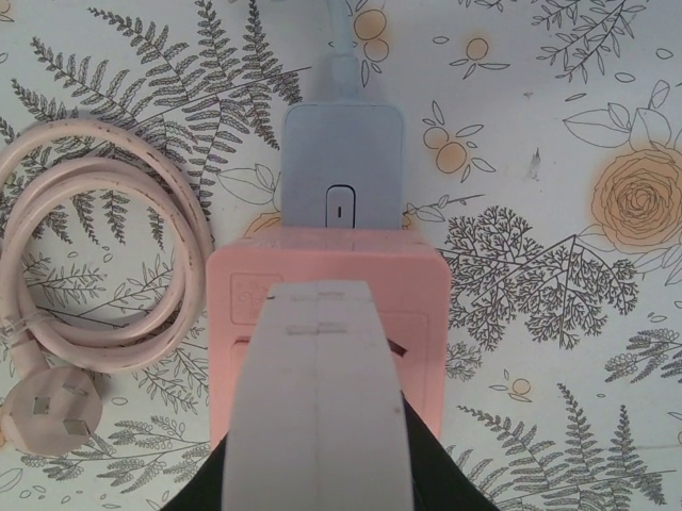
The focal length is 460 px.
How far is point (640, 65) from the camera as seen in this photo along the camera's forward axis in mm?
179

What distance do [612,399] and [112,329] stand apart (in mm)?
223

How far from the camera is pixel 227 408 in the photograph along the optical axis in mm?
112

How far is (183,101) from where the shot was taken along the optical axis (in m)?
0.19

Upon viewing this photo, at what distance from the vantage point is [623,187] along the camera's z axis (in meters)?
0.19

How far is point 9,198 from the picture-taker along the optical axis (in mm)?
198

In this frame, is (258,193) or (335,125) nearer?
(335,125)

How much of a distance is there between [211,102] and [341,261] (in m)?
0.12

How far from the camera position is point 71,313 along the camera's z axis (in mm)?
205

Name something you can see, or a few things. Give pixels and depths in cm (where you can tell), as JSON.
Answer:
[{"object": "pink cube socket", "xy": [326, 272]}, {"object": "pink plug", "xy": [49, 410], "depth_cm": 18.2}]

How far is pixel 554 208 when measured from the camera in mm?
188

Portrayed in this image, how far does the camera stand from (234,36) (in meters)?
0.18

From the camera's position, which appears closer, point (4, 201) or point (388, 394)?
point (388, 394)

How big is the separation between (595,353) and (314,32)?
17.6 centimetres

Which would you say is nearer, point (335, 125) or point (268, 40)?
point (335, 125)

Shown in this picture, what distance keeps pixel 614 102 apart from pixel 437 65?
0.07 metres

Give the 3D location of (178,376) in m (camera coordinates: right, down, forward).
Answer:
(-0.075, 0.056, 0.207)

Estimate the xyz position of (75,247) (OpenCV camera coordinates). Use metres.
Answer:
(-0.120, -0.004, 0.200)
